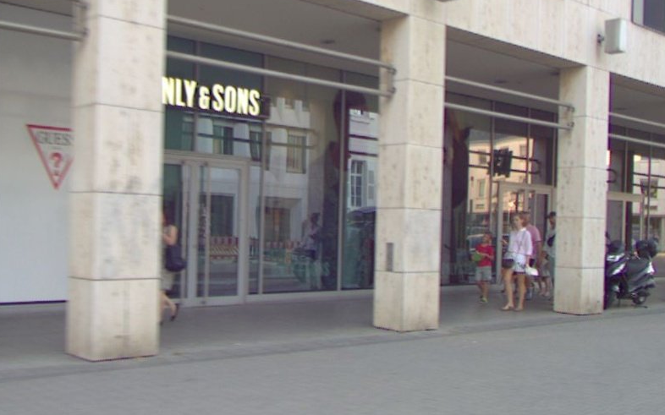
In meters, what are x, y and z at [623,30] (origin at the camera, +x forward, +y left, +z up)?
(15.59, -4.88, 2.90)

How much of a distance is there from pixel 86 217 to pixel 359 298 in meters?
7.97

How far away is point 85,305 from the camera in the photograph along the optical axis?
8.26m

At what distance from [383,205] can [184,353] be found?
14.0 feet

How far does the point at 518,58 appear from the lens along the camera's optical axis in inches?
610

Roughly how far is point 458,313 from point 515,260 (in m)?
1.96

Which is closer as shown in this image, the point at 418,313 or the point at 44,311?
the point at 44,311

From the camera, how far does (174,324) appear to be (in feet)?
35.3

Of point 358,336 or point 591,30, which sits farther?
point 591,30

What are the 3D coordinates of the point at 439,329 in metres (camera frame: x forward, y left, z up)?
(11.99, -1.43, -1.63)

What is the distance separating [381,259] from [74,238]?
5.01 m

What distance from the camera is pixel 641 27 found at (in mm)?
16951

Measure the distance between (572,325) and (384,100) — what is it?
4407mm

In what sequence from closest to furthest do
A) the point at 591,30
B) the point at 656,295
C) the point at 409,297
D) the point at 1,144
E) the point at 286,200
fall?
the point at 1,144
the point at 409,297
the point at 591,30
the point at 656,295
the point at 286,200

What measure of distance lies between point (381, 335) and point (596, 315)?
17.7 ft

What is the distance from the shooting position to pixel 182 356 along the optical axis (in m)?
8.64

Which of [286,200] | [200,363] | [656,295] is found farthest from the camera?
[286,200]

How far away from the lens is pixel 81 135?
8.39 meters

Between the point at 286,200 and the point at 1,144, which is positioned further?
the point at 286,200

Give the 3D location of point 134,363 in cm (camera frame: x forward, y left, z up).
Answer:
(799, 193, -147)

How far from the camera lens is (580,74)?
15.8m

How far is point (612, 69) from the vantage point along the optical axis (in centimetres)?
1621

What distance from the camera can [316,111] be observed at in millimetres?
19909
